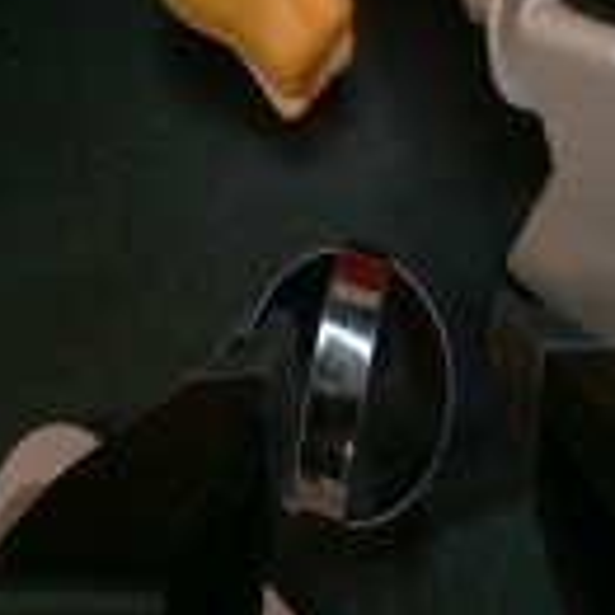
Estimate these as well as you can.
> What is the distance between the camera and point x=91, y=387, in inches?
8.4
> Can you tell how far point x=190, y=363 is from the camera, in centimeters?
21.3
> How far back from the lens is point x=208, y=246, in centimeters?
21.7
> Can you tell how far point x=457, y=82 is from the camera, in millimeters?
218
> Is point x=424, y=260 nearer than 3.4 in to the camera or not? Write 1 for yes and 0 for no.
0
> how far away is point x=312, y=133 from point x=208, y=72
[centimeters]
3.5
